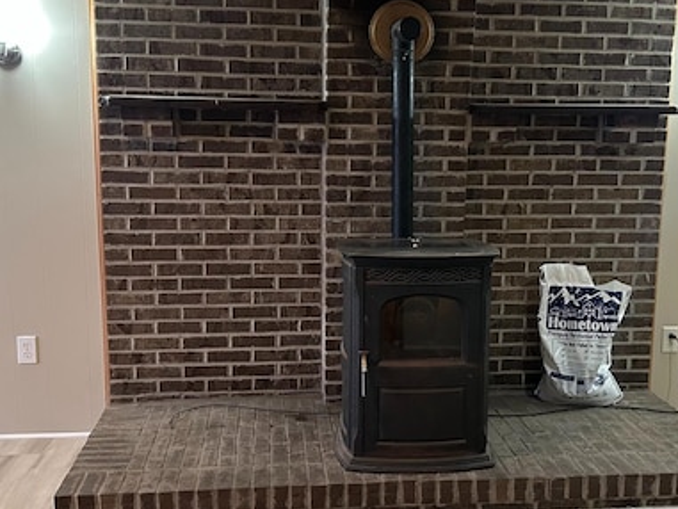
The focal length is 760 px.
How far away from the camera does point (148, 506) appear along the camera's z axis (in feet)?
8.50

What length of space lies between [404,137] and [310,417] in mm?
1208

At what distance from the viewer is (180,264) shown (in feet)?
10.9

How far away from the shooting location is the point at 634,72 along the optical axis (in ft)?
11.0

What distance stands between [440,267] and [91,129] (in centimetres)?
161

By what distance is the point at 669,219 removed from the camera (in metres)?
3.46

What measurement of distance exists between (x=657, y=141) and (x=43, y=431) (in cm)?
303

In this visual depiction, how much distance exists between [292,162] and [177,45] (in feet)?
2.21

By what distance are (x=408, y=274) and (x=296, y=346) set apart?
0.93m

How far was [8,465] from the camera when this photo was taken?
124 inches

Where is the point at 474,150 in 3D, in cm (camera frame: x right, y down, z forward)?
(59, -46, 333)

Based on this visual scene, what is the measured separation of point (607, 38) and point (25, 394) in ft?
9.84

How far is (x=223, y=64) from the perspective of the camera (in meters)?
3.20

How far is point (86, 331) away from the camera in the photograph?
11.1 feet

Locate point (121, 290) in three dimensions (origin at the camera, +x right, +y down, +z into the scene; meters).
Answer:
(-0.93, 0.16, 3.33)

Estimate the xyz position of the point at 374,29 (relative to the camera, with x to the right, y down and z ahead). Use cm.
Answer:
(14, -88, 298)

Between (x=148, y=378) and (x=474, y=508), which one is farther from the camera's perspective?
(x=148, y=378)

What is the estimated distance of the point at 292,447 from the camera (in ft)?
9.50

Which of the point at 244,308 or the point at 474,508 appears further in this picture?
the point at 244,308

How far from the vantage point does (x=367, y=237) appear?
3.11m

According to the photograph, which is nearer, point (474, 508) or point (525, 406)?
point (474, 508)
